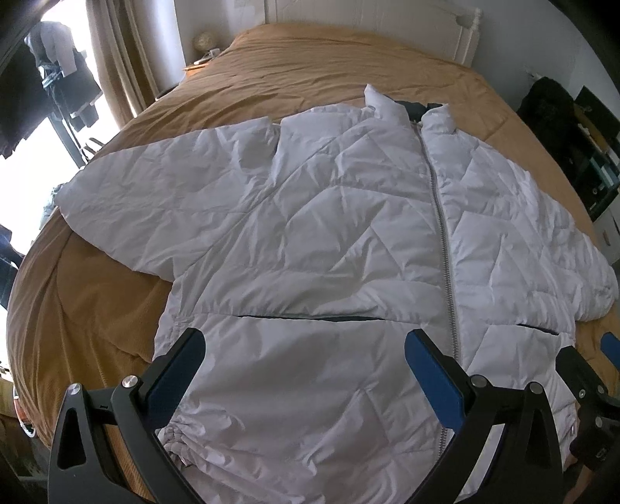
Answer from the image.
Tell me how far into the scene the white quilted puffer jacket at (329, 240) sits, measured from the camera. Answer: 26.0 centimetres
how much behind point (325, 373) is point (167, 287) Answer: 4.5 centimetres
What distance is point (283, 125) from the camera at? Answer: 37.9 centimetres
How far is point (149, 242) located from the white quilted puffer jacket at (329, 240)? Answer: 21.7 centimetres
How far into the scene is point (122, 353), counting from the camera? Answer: 18.8 centimetres
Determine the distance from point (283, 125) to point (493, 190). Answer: 39.5 centimetres
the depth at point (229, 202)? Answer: 28.1 centimetres
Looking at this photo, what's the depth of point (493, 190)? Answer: 30.9 centimetres
